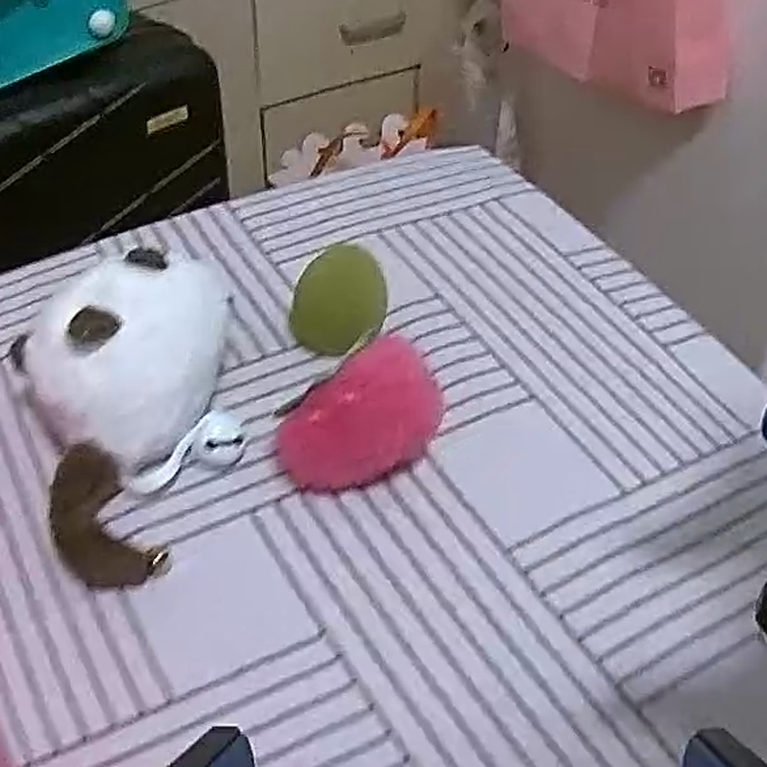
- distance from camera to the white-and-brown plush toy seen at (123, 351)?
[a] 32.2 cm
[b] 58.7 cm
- [a] 32.2 cm
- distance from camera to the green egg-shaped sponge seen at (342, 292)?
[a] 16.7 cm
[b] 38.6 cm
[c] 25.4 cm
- [b] 38.6 cm
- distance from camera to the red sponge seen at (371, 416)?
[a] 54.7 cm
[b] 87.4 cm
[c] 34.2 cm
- [c] 34.2 cm
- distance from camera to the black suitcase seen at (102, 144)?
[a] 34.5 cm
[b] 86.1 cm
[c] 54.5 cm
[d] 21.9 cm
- [b] 86.1 cm
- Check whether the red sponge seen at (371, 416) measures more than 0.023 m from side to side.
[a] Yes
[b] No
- [a] Yes
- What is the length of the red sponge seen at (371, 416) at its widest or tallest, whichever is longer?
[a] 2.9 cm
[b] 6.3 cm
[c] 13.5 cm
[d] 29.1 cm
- [b] 6.3 cm
